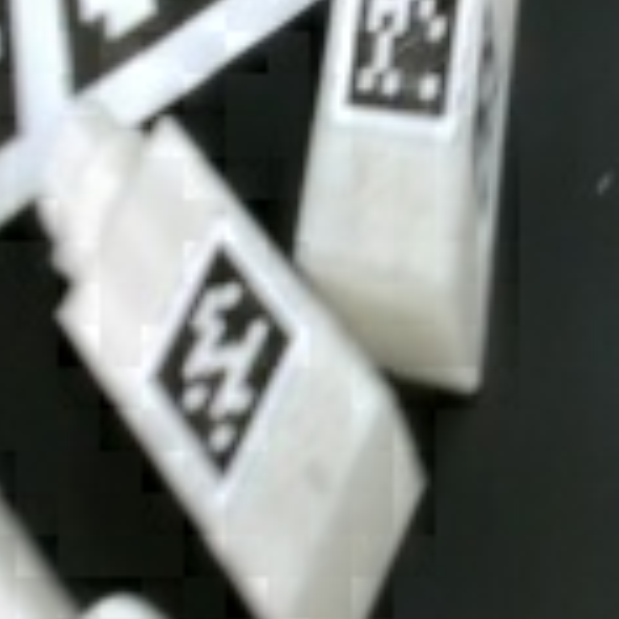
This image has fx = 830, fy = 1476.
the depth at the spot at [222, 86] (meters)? 0.208 m
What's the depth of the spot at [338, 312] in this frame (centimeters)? 15.7 cm
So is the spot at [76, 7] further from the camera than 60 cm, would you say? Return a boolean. false
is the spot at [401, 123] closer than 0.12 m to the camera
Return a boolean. false
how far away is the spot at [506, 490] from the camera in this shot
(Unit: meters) 0.163 m
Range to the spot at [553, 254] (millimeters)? 171 mm
